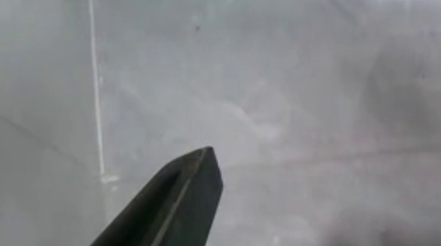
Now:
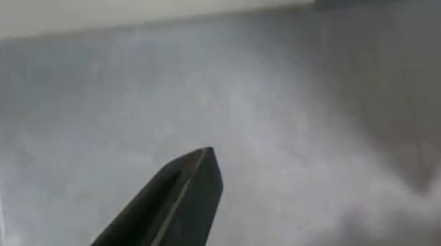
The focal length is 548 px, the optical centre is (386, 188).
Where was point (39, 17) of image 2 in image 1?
out of view
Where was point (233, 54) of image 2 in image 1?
[326, 16]
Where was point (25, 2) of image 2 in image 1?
out of view
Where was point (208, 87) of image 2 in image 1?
[302, 46]
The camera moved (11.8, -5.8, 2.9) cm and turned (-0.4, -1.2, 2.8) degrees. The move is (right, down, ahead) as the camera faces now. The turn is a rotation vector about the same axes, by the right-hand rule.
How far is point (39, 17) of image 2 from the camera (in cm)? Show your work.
Same point in image 1: out of view, so can't triangulate
Depth by eye ≈ 49.4 cm
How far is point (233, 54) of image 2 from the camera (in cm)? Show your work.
Same point in image 1: (326, 16)
Lens distortion: small
Corrected for the turn = (326, 16) rotated by (0.4, 1.2, -2.8) degrees = (329, 15)
Shift in x = 329 - 233 = 96 px
Pixels from centre = 329 - 386 = -57 px
Depth = (focal length × move right - pixels from centre × move ahead) / shift = (548 × 11.8 - (-57) × 2.9) / 96 = (6466.4 - (-165.3)) / 96 = 6631.7 / 96 = 69.1 cm
